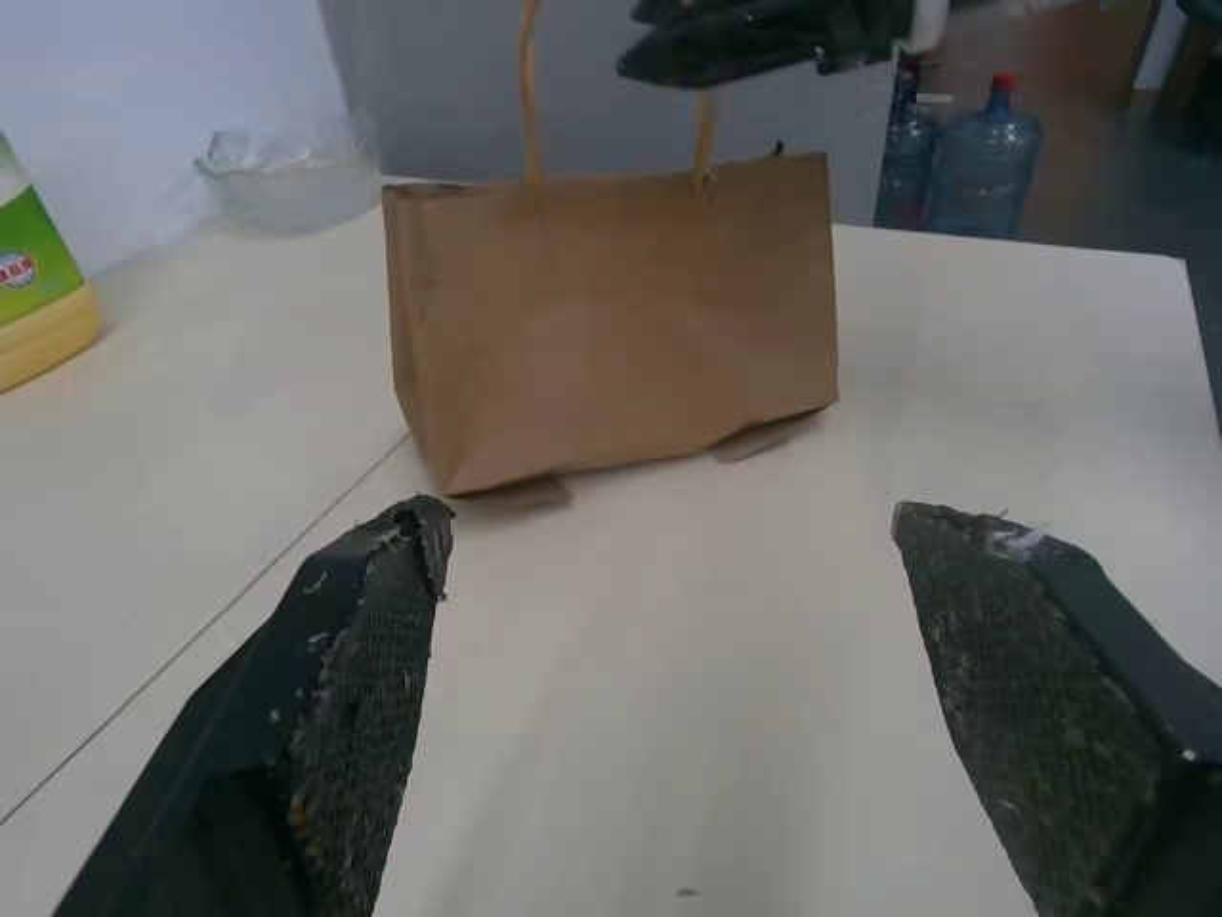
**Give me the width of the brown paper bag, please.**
Roughly 0.127 m.

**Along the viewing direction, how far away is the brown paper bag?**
Close to 0.337 m.

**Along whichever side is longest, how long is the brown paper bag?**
About 0.202 m.

